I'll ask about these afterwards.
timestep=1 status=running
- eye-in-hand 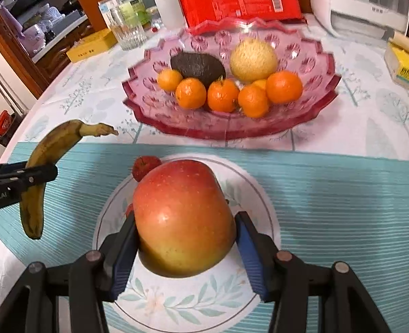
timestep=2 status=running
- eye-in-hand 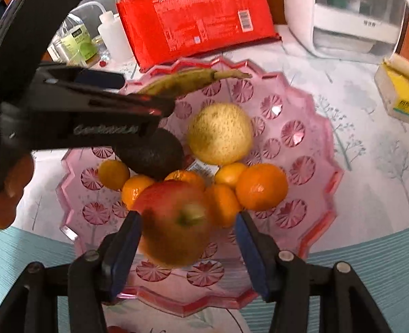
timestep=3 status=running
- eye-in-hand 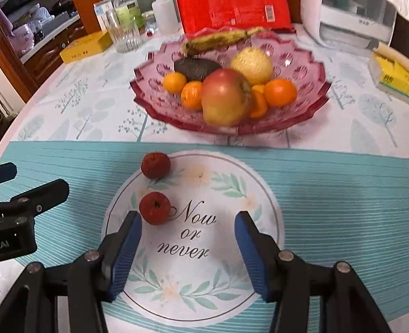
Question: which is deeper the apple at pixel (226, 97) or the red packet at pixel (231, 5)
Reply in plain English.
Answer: The red packet, by depth.

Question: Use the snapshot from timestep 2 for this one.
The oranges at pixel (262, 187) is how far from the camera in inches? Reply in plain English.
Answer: That's 6.3 inches.

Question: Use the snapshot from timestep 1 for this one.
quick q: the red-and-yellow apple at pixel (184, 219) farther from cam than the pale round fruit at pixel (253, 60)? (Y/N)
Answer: N.

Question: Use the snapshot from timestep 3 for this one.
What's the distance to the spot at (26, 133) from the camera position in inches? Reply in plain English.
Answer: Its depth is about 13.7 inches.

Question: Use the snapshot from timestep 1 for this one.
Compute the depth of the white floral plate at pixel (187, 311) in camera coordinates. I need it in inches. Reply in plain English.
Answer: It's roughly 6.2 inches from the lens.

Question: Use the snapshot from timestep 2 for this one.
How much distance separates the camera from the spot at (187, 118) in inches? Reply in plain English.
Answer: Roughly 10.4 inches from the viewpoint.

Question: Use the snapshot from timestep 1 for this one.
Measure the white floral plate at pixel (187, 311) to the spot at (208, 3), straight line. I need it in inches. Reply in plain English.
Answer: Estimated: 20.7 inches.

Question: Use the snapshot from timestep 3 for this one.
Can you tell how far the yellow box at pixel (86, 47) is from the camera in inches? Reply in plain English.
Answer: Approximately 19.2 inches.

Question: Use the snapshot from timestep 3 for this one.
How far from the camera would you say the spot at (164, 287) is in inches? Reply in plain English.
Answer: It's roughly 7.1 inches from the lens.

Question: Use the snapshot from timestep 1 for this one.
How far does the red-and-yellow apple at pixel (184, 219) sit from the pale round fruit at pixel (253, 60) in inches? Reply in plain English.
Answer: I get 8.6 inches.

